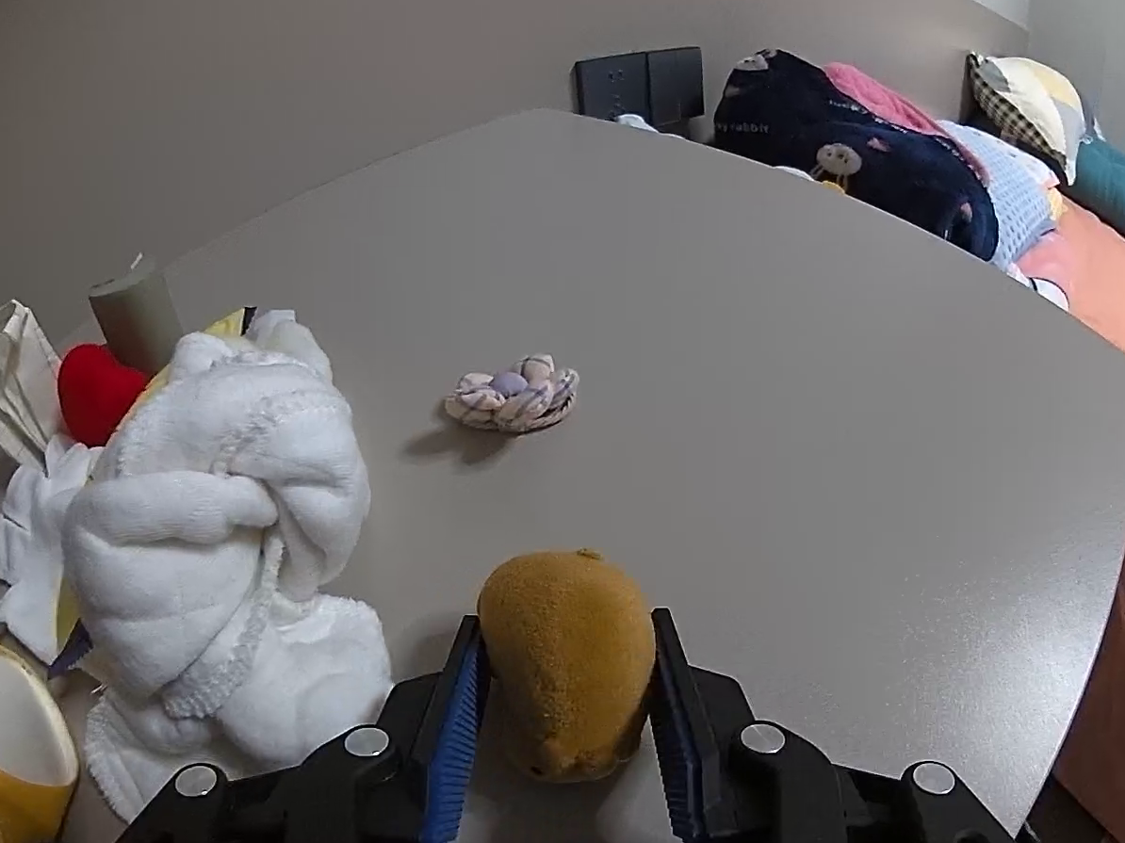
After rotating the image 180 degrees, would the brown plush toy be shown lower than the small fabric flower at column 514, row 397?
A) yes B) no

B

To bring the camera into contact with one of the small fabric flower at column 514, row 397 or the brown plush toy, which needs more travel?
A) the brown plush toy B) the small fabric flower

B

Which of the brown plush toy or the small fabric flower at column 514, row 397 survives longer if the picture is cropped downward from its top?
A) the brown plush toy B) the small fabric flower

A

